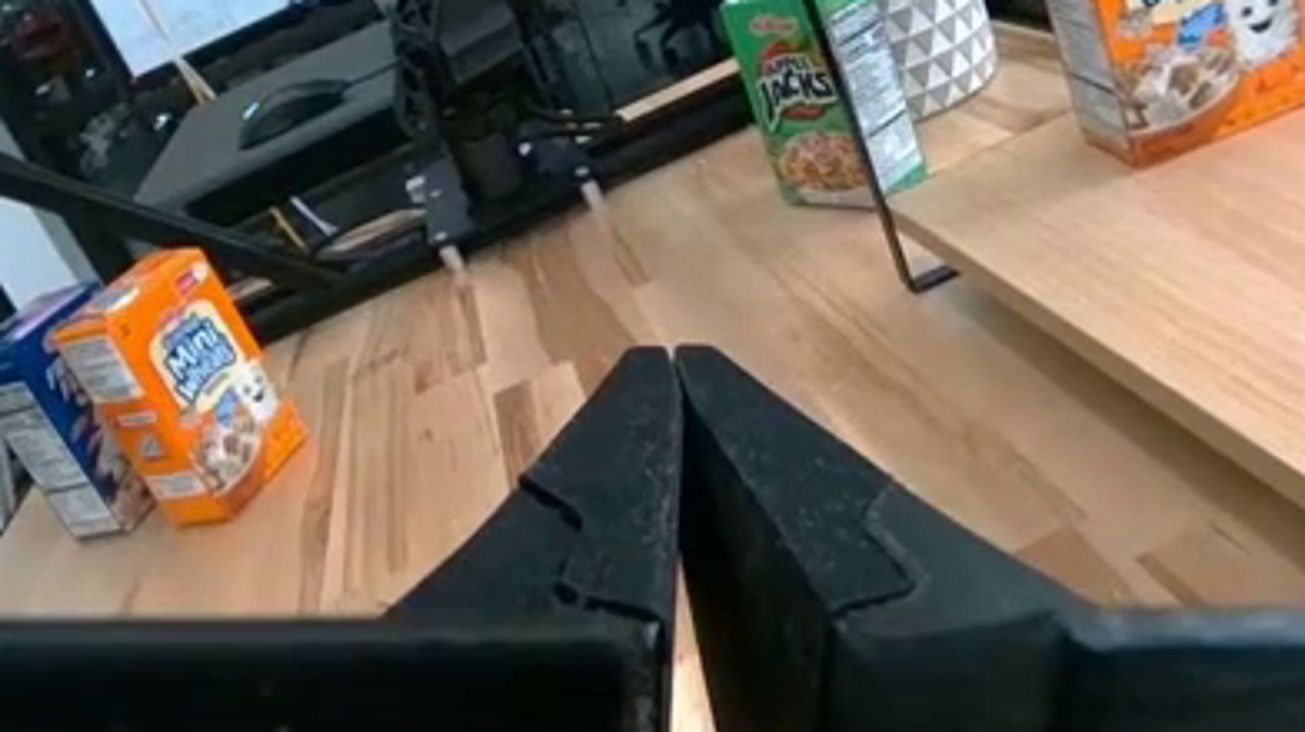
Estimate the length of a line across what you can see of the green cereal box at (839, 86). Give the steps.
Real size ~ 8.3 cm
Edge pixels: (753, 114), (893, 70)
Size in pixels = sqrt((893 - 753)**2 + (114 - 70)**2) = 147 px
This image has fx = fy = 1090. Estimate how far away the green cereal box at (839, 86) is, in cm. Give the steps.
Distance = focal length * real size / size in pixels = 1090 * 8.3 / 147 = 61.5 cm
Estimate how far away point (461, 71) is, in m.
0.697
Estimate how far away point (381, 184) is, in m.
1.109
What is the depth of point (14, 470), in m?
0.729
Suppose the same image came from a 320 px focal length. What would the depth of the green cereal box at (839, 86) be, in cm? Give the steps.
Distance = focal length * real size / size in pixels = 320 * 8.3 / 147 = 18.1 cm
